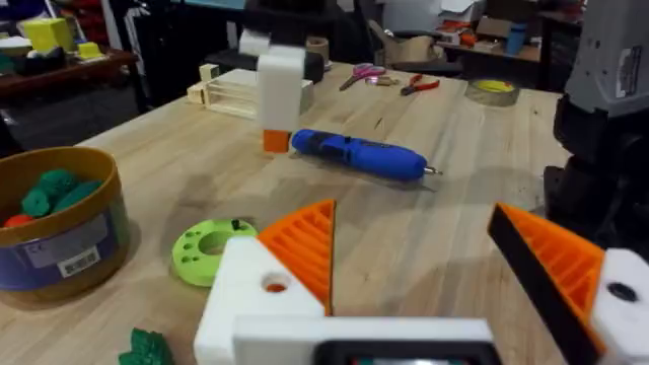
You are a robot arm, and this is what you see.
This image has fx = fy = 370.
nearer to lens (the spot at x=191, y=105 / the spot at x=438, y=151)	The spot at x=438, y=151.
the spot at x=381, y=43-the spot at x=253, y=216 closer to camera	The spot at x=253, y=216.
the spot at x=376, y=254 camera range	403 millimetres.
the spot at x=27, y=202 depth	355 millimetres.
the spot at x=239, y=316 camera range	111 millimetres.
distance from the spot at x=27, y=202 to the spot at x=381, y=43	1436 millimetres.
